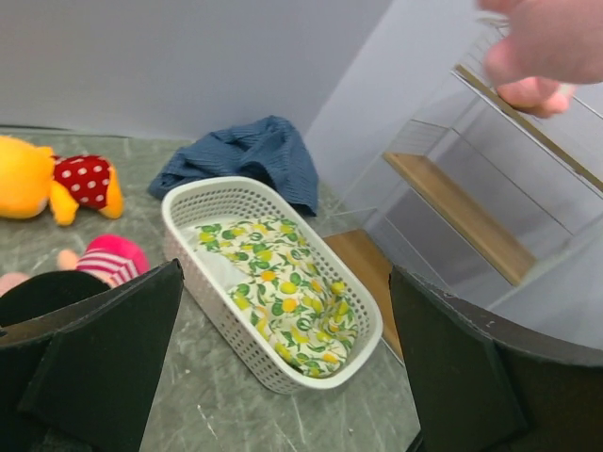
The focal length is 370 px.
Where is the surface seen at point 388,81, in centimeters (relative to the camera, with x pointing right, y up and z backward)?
(21.3, 35.4, -88.3)

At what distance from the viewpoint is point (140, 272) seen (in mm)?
439

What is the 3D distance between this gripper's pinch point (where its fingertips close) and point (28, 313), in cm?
30.1

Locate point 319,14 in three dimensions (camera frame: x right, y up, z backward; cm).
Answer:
(4.1, 44.2, -75.6)

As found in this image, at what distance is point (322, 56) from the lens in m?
0.855

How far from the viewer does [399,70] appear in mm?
862

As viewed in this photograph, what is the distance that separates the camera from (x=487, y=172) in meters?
0.777

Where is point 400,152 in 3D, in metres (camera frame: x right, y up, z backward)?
(0.185, 0.141, -0.678)

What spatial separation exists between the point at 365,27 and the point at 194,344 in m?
0.786

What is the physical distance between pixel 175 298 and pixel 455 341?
0.101 m

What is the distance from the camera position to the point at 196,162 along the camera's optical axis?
2.117 feet

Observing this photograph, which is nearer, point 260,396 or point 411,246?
point 260,396

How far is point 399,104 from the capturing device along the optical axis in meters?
0.875

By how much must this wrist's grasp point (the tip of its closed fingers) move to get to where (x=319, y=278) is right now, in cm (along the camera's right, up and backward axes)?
(3.7, -6.1, -43.8)

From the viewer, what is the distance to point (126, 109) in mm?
670

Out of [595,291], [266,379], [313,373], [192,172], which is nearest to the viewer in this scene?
[313,373]

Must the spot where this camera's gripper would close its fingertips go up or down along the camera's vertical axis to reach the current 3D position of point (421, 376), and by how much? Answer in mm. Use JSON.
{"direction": "down", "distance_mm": 27}

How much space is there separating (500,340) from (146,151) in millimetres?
725

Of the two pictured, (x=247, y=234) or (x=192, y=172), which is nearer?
(x=247, y=234)

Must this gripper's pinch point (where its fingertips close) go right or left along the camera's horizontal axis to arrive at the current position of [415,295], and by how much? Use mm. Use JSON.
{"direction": "right", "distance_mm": 42}

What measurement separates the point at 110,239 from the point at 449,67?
74.9cm

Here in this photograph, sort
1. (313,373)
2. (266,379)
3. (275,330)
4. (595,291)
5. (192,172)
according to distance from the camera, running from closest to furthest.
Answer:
(313,373)
(266,379)
(275,330)
(192,172)
(595,291)

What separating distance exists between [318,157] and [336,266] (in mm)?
498

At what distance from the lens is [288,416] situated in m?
0.479

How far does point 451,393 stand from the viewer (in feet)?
0.289

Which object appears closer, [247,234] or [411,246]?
[247,234]
